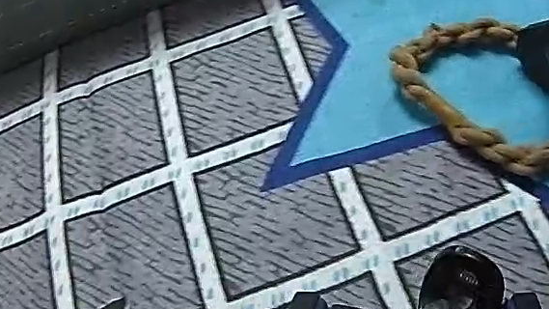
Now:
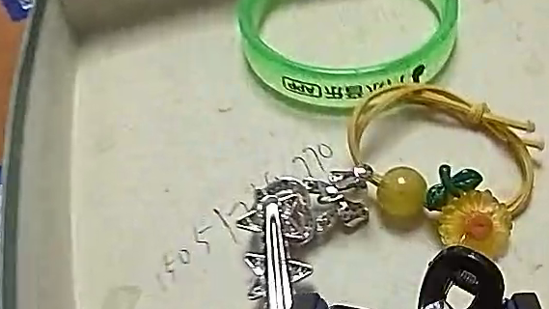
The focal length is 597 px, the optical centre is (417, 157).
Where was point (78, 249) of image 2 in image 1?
out of view
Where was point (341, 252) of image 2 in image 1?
out of view
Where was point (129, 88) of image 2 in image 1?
out of view
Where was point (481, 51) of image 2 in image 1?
out of view
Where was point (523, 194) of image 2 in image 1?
out of view
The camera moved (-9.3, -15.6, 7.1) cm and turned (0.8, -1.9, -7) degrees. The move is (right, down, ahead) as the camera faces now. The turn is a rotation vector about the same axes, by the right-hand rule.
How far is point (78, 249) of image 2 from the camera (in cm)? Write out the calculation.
In image 1: out of view, so can't triangulate
Estimated depth ≈ 15.4 cm
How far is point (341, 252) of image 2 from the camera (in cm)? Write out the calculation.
In image 1: out of view, so can't triangulate
Estimated depth ≈ 15.7 cm
